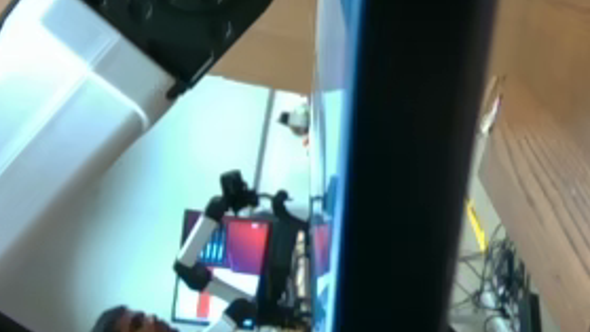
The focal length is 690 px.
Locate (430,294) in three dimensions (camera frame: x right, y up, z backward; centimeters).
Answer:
(1.3, -1.2, -6.5)

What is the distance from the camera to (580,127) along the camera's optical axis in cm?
59.0

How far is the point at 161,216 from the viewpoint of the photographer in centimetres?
355.8

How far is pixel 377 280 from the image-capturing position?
0.065 meters

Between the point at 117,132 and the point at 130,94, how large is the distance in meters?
0.016

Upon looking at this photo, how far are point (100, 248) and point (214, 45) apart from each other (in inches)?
139.57

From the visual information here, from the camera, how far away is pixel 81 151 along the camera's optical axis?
24.9 centimetres

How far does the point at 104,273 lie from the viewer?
364.7cm

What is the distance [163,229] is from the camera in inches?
140.68

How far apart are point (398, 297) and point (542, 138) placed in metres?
0.652

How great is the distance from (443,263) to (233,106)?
3.367 m

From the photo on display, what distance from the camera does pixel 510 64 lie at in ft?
2.620

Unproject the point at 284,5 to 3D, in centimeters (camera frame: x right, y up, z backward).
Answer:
(-0.9, 17.9, -77.7)

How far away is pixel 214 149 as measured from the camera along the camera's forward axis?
345.9cm

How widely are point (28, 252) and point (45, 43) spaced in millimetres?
82

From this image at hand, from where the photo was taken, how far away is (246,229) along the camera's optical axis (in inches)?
99.06

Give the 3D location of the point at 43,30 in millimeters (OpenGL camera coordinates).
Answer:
(-79, 43, -232)
